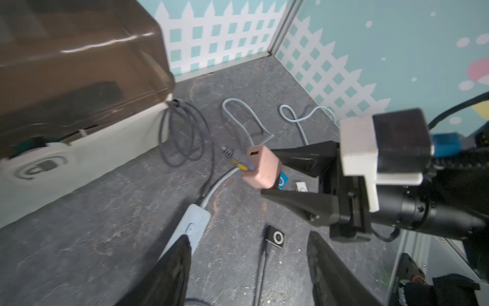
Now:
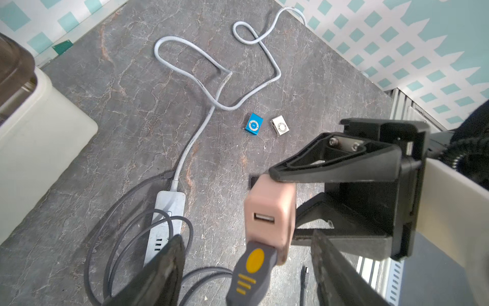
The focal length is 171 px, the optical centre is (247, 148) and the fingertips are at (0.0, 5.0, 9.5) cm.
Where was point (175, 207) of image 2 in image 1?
[200, 222]
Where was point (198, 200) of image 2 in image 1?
[216, 227]
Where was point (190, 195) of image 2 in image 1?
[211, 220]
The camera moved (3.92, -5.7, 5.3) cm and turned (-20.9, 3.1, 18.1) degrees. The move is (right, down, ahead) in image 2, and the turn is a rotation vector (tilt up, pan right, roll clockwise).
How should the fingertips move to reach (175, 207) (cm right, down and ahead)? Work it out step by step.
Same point in image 1: (200, 222)
Lens distortion: small
With the camera's turn undone = (200, 222) rotated by (20.9, -3.1, -18.1) degrees = (209, 168)
Parallax in y = 168 - 207 = -39 px
Pixels from centre = 168 - 148 = 20 px
Depth = (focal length * move down - pixels from centre * move ahead) / parallax = (171 * (-5.7) - 20 * 5.3) / (-39) = (-974.7 - 106) / (-39) = -1080.7 / (-39) = 27.7 cm
Right of the camera ~ -11.6 cm
Down from the camera ~ 8.9 cm
Offset = (right, down, depth) - fingertips = (-11.6, 8.9, 27.7) - (0.0, 5.0, 9.5) = (-11.6, 3.9, 18.2) cm
Between the fingers? no
